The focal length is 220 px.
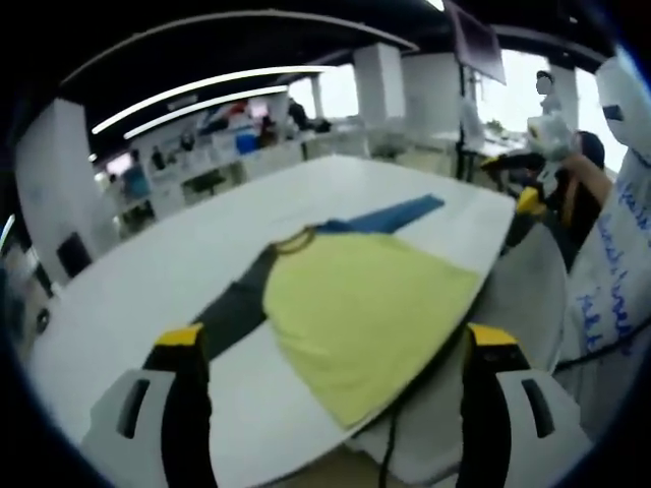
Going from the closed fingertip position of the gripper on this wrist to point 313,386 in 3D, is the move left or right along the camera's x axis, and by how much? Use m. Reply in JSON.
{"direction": "left", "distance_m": 0.025}

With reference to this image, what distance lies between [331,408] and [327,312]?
17.1 centimetres

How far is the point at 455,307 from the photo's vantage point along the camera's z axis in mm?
328

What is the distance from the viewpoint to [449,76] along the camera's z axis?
3.30 metres

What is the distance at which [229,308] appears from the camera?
38.8 cm

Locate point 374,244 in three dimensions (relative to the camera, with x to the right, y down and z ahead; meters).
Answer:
(0.101, 0.017, 0.517)

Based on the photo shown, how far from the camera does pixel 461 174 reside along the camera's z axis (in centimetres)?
98.7

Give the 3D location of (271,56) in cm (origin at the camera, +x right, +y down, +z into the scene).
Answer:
(-147.7, -429.9, 363.4)

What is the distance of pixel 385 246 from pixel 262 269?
29.2cm

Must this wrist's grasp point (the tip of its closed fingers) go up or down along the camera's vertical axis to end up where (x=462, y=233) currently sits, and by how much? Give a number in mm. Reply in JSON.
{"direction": "up", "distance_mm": 61}

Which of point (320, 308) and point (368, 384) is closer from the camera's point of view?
point (368, 384)

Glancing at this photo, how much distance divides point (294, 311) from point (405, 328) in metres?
0.20

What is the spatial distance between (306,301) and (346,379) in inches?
6.69

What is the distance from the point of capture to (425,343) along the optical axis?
28.3cm

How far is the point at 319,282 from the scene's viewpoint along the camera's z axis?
43.0 centimetres

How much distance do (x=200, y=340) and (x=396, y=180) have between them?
92.7 cm

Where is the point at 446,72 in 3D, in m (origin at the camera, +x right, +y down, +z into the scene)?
(2.537, -3.703, 3.299)

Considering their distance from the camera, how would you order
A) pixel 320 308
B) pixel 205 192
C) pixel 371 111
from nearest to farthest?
pixel 320 308 < pixel 205 192 < pixel 371 111

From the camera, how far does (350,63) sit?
414.8cm

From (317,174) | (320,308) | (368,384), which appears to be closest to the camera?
(368,384)

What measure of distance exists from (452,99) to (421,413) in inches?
212.09

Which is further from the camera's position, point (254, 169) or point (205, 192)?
point (205, 192)

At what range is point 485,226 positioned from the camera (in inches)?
20.59

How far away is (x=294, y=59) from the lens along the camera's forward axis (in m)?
4.12

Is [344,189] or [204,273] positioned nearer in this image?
[204,273]

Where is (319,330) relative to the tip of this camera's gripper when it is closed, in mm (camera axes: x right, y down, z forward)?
(-19, 103, 207)

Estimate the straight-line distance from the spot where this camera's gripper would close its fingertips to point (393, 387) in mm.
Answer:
206
